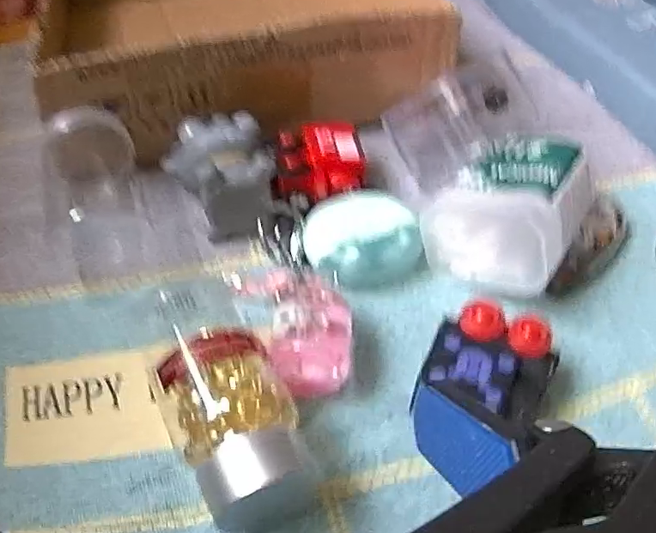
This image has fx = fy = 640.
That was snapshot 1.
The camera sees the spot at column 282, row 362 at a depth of 9.8 inches.
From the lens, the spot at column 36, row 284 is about 11.6 inches away.
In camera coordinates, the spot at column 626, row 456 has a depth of 3.8 inches.
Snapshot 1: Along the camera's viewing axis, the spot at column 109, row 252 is 12.3 inches out.
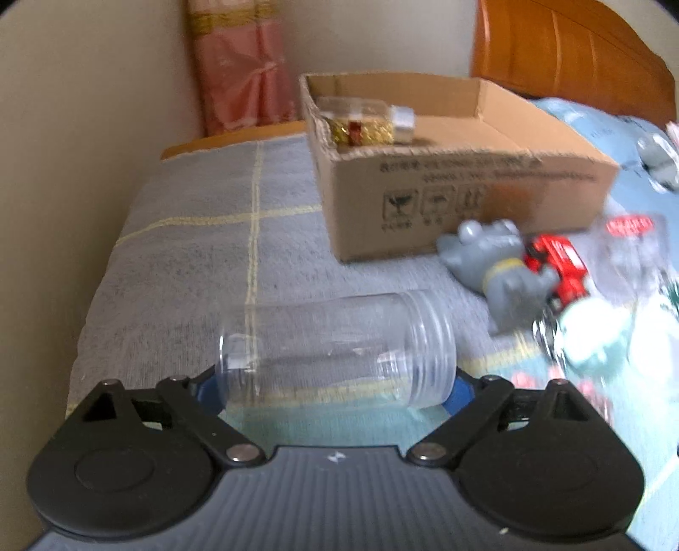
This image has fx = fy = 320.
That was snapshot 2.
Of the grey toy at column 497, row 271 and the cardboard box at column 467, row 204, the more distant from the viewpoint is the cardboard box.
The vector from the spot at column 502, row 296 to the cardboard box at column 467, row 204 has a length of 2.7 inches.
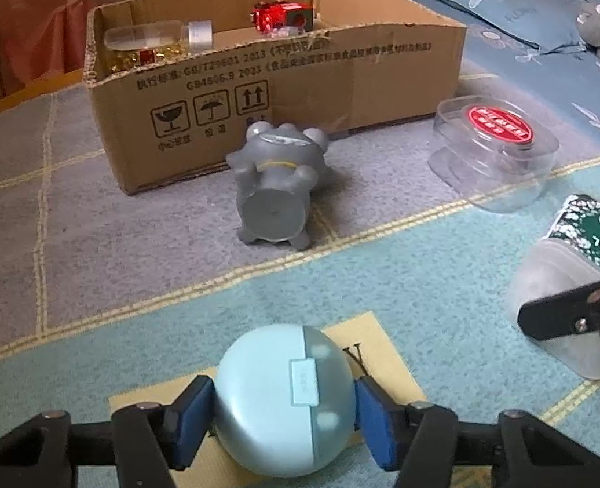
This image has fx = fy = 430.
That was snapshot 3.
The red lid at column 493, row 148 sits 8.8 inches from the camera.
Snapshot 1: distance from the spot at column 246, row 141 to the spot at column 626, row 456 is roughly 10.4 inches
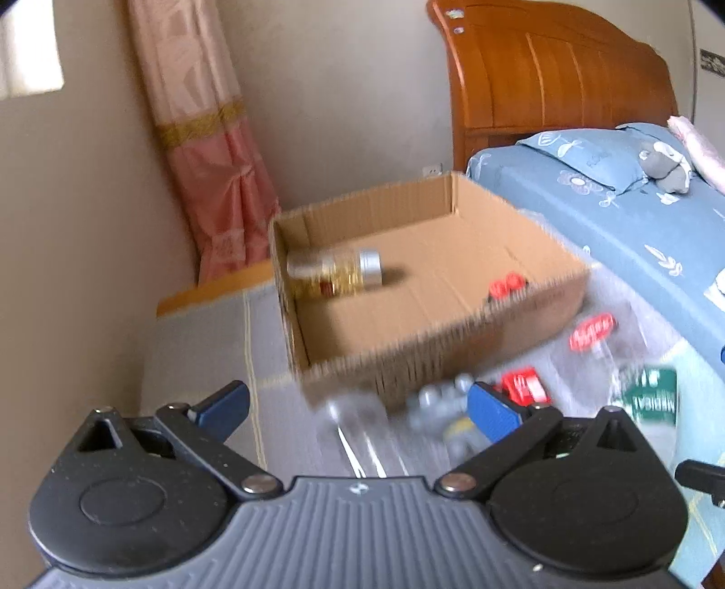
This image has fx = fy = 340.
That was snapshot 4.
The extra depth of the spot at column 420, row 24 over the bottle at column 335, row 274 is 21.0 inches.
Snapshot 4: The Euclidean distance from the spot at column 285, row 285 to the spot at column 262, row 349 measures 3.0 inches.
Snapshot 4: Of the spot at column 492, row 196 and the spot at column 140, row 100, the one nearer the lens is the spot at column 492, row 196.
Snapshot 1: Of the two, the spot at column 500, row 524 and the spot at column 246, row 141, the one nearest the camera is the spot at column 500, row 524.
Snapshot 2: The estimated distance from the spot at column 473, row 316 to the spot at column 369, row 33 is 43.9 inches.
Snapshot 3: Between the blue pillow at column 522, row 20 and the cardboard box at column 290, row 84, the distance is 37.2 inches.
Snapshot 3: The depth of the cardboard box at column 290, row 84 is 9.6 inches.
